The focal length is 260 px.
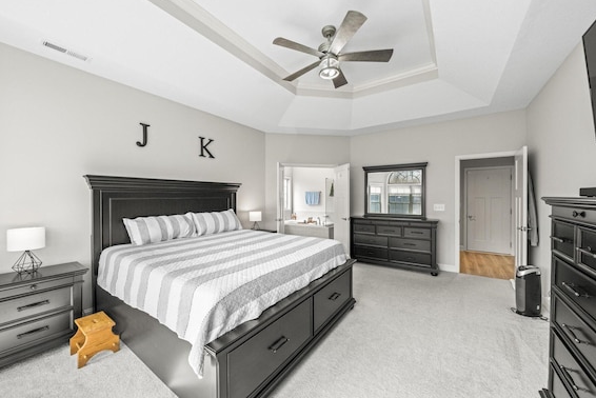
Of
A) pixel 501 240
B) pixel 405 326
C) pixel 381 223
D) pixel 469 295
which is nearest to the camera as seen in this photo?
pixel 405 326

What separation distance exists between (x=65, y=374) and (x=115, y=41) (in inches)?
118

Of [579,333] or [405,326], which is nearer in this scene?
[579,333]

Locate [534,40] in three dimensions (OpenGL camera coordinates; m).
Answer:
(2.13, 1.43, -2.50)

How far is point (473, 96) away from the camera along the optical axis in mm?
4052

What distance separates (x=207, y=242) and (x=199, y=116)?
223cm

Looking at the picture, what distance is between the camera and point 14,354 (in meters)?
2.03

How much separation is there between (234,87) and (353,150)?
316cm

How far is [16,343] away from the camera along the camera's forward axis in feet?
6.78

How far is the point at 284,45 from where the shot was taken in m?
2.52

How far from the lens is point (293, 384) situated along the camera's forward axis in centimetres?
194

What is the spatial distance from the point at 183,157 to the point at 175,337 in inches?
112

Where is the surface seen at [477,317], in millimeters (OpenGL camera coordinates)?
(2028, -1347, -3076)

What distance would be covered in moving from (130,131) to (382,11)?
3.23 meters

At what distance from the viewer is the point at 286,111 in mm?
4727

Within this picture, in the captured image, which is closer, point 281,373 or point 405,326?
point 281,373

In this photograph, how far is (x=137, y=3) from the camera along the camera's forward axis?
228cm

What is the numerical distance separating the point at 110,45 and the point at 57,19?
41cm

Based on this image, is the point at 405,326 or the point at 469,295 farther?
the point at 469,295

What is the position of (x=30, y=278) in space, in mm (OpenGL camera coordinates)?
(-2310, -685, -2155)

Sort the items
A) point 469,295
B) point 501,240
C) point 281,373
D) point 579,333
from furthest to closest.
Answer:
1. point 501,240
2. point 469,295
3. point 281,373
4. point 579,333

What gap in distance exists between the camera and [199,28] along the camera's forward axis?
2737mm

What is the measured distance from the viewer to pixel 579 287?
1.28 meters
